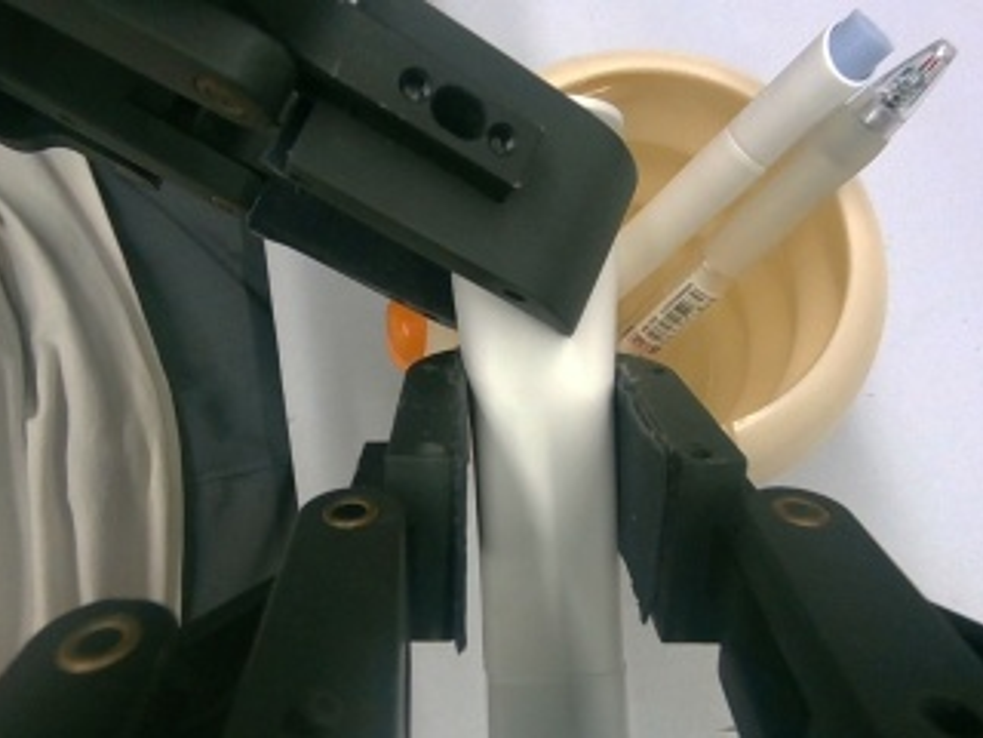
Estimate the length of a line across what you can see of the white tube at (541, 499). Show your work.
True size ~ 1.8 cm
Endpoints: (482, 501), (614, 498)
Size in the image = sqrt((614 - 482)**2 + (501 - 498)**2) = 132 px
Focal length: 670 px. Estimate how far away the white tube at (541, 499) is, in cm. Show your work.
Distance = focal length * true size / size in the image = 670 * 1.8 / 132 = 9.1 cm
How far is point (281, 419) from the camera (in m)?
0.267
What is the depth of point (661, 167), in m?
0.177
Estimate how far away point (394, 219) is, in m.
0.069
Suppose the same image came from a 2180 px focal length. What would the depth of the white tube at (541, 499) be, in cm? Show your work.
Distance = focal length * true size / size in the image = 2180 * 1.8 / 132 = 29.7 cm
